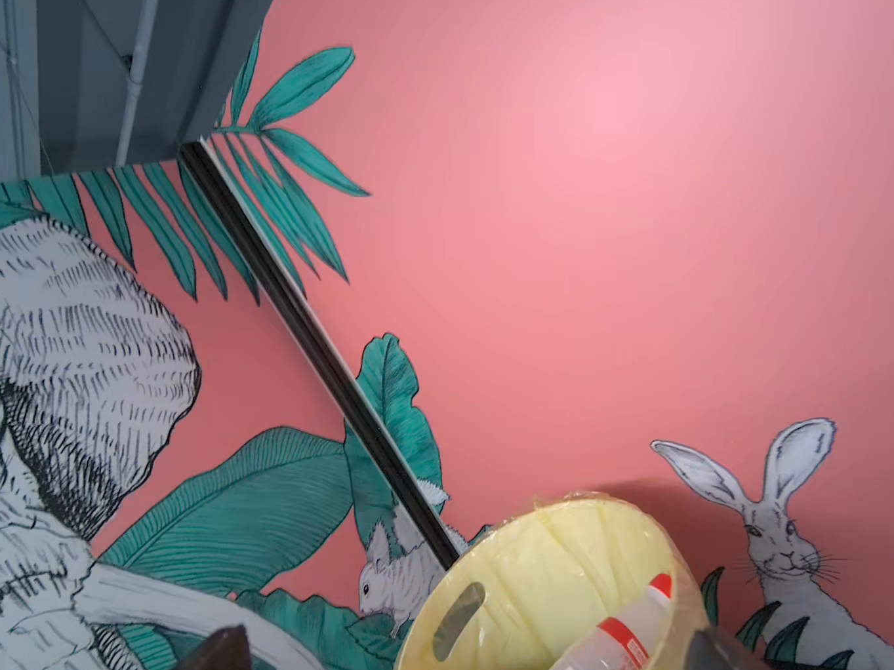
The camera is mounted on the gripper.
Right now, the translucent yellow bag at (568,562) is 0.44 meters from the gripper tips.
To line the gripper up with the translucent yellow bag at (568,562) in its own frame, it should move 0.12 meters right and 0.30 meters down.
